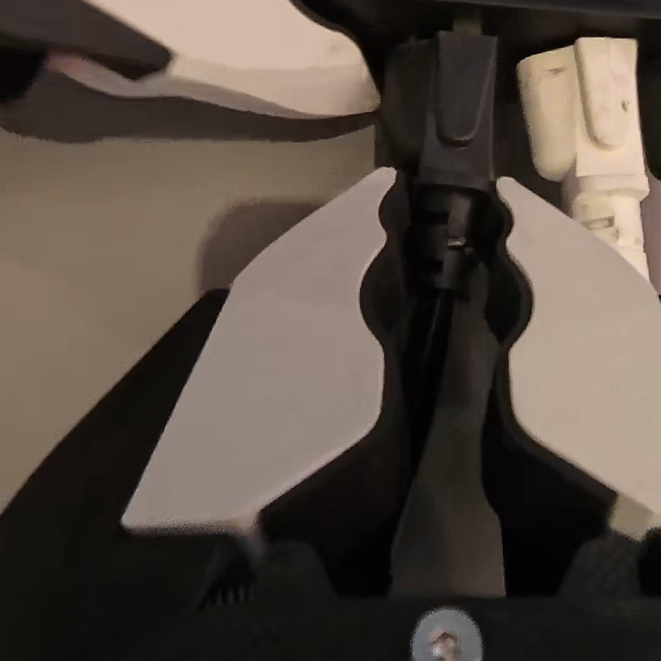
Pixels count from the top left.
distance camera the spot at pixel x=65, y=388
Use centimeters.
15.3 cm from the camera.
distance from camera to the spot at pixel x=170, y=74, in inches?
About 4.1 in from the camera.
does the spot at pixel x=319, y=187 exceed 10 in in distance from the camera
Nope.
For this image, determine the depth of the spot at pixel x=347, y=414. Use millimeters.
It's 79 mm away.
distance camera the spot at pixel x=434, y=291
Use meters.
Somewhere near 0.118 m.
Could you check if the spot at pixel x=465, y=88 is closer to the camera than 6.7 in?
Yep.
